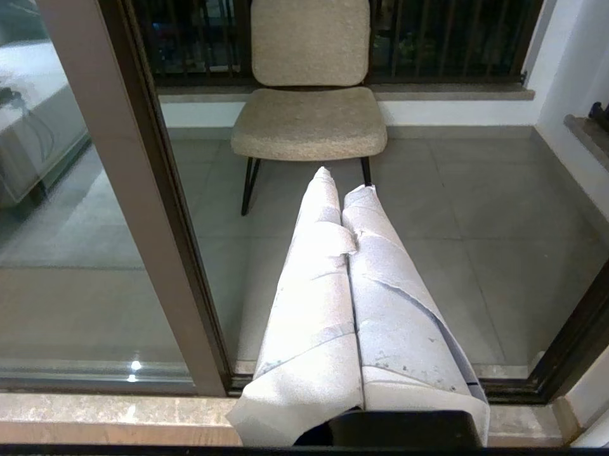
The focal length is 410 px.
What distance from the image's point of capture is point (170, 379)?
1196mm

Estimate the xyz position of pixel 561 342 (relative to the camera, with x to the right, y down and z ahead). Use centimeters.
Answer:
(65.0, 29.0, 101.4)

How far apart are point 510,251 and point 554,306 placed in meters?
0.280

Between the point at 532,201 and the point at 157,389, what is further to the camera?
the point at 532,201

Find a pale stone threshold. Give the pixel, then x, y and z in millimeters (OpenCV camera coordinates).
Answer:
(57, 406), at (-734, 531, 1188)

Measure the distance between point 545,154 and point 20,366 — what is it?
7.881 feet

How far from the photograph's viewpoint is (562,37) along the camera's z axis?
1.945 meters

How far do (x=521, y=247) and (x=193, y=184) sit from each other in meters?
1.530

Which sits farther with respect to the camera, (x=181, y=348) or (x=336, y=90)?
(x=336, y=90)

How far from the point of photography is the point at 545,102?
211.5 cm

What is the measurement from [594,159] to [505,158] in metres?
0.422

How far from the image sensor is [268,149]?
5.312 feet

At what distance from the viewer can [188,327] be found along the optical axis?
98.1 cm

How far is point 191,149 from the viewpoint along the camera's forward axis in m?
2.282

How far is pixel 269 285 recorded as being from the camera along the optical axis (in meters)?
1.573

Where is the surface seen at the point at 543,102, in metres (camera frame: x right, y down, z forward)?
(1.252, -0.654, 2.124)

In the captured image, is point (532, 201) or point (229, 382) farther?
point (532, 201)

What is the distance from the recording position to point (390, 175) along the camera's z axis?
2.051 metres
